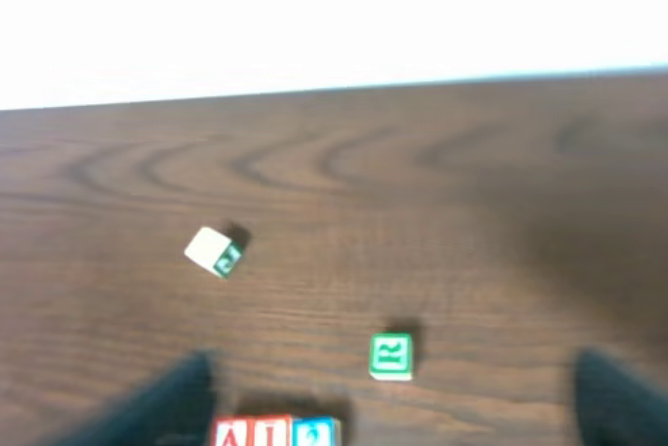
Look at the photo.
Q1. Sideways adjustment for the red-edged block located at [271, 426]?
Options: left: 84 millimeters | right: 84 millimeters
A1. left: 84 millimeters

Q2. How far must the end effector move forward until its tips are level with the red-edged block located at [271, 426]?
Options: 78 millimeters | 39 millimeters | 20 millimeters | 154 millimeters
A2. 154 millimeters

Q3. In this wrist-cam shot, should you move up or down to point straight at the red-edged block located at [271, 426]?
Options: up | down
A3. down

